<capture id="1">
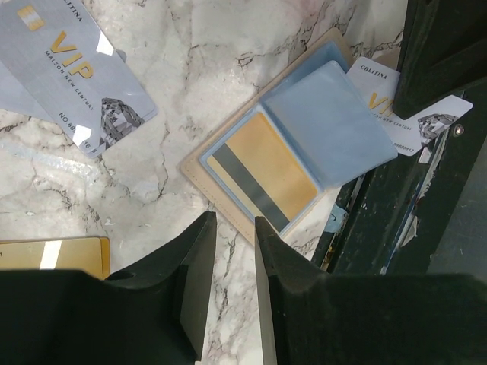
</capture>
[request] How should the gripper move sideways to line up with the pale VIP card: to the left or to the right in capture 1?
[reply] left
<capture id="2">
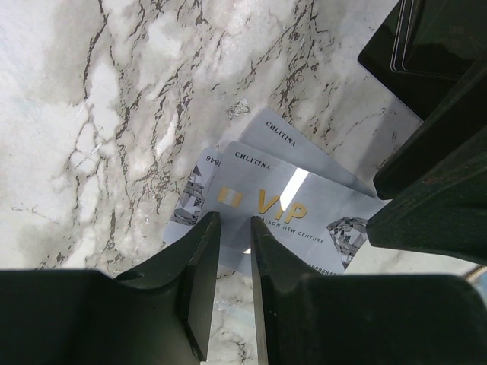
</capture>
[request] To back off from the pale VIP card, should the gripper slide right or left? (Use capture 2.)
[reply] left
